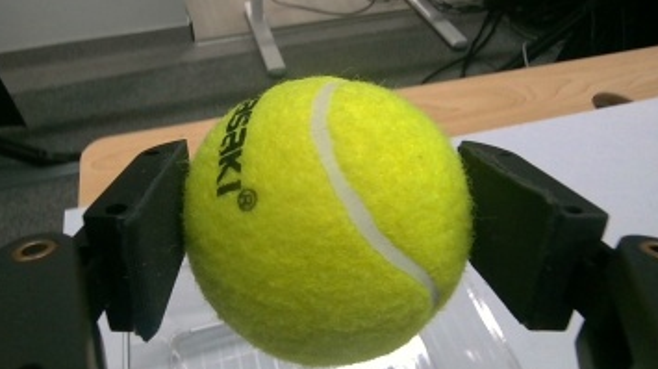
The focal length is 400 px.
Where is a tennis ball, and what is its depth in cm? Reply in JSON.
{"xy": [327, 201], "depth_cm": 6.3}
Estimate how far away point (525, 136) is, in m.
0.366
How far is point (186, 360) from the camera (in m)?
0.234
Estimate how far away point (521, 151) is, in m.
0.355
